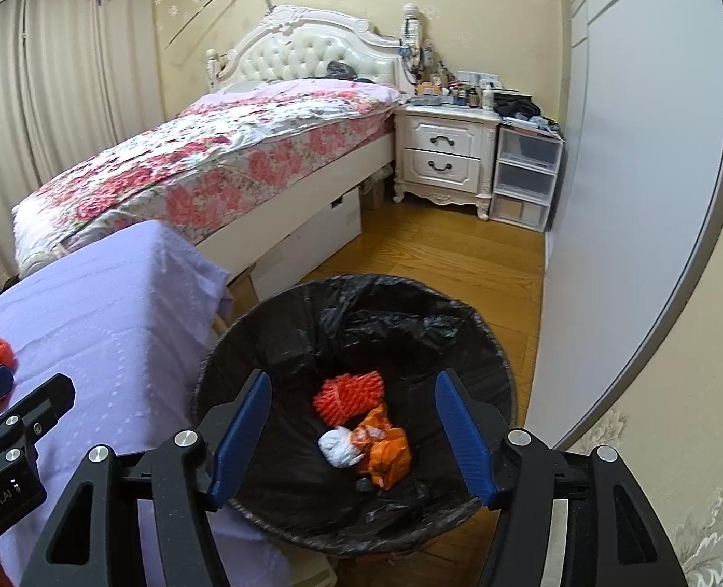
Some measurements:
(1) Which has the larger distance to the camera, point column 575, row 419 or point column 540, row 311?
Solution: point column 540, row 311
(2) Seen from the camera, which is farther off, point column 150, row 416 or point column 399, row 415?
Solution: point column 399, row 415
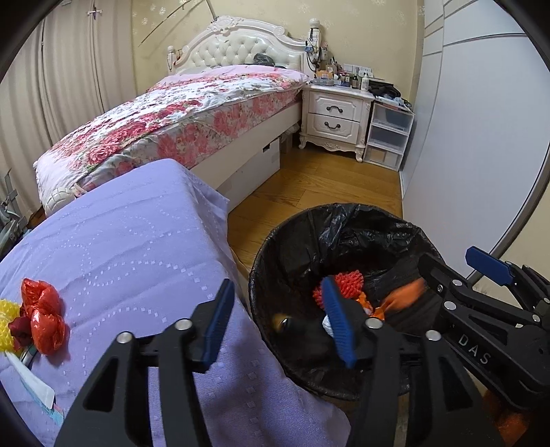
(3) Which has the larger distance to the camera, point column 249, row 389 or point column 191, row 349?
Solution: point column 249, row 389
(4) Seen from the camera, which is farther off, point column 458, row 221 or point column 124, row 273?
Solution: point column 458, row 221
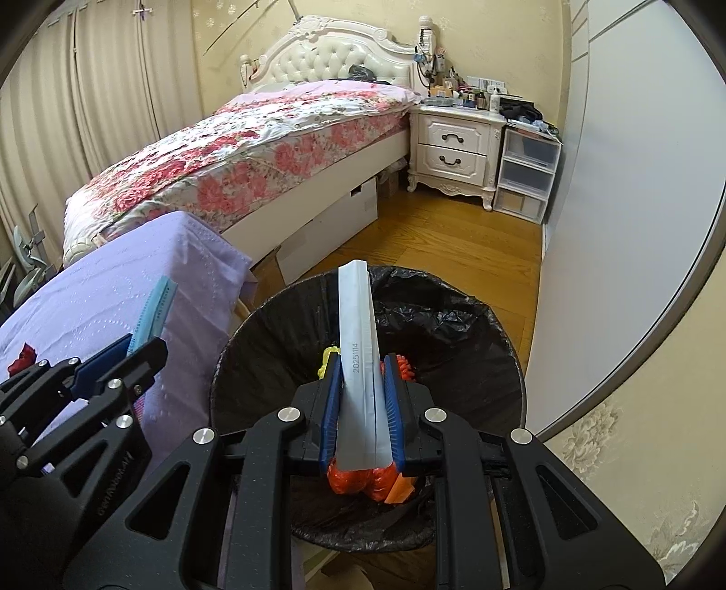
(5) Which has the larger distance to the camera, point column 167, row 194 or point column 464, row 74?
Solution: point column 464, row 74
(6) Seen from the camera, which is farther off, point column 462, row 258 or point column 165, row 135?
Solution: point column 165, row 135
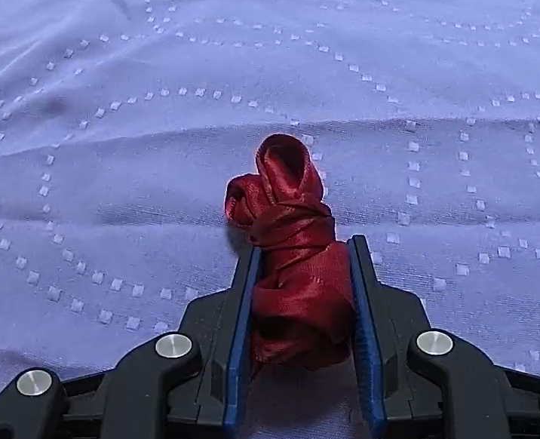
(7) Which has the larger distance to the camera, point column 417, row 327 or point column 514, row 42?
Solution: point column 514, row 42
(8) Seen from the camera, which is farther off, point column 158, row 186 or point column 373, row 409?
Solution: point column 158, row 186
